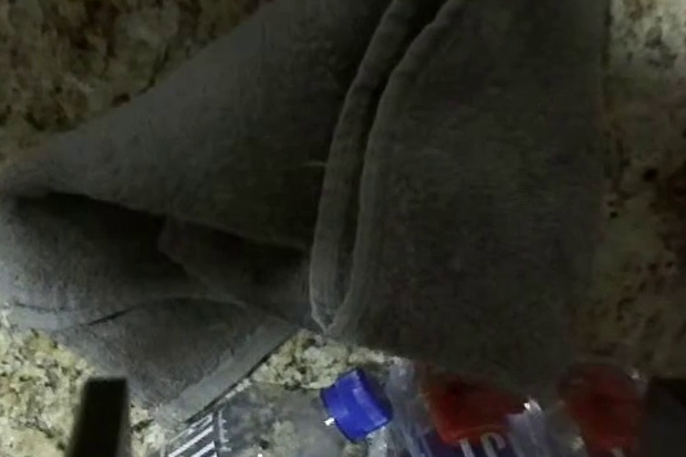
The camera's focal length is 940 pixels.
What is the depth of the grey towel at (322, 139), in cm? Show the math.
True span ≈ 20.8 cm
Edge pixels: (50, 139), (605, 139)
Span in pixels = 605 - 50 = 555 px
Depth = focal length × true span / span in pixels = 940 × 20.8 / 555 = 35.2 cm
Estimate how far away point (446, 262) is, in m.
0.320
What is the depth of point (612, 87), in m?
0.400
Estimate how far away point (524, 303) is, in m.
0.334
